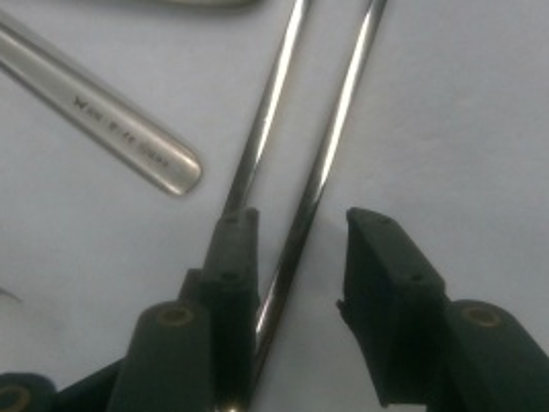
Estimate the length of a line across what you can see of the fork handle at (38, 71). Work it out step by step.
Real size ~ 1.1 cm
Edges: (27, 87), (51, 54)
Size in pixels = sqrt((51 - 27)**2 + (87 - 54)**2) = 41 px
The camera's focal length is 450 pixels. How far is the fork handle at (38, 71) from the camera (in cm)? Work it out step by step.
Depth = focal length * real size / size in pixels = 450 * 1.1 / 41 = 12.1 cm
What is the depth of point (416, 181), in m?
0.124
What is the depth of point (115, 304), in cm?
12.7
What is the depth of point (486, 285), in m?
0.126
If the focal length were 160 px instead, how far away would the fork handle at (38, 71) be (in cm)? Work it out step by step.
Depth = focal length * real size / size in pixels = 160 * 1.1 / 41 = 4.3 cm
